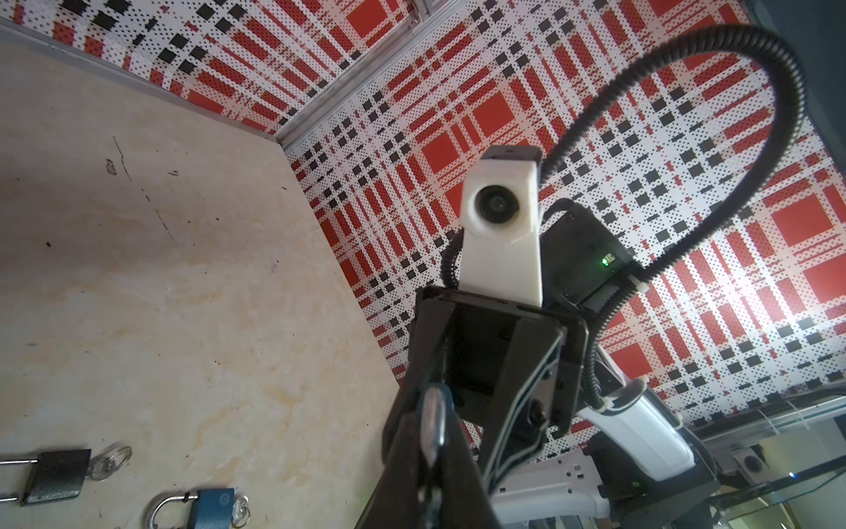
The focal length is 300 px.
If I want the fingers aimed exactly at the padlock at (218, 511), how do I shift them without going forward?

Jog 0.210 m left and 0.256 m down.

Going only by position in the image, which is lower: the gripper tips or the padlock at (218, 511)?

The padlock at (218, 511) is lower in the image.

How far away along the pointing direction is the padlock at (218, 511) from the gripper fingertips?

Approx. 0.103 m.

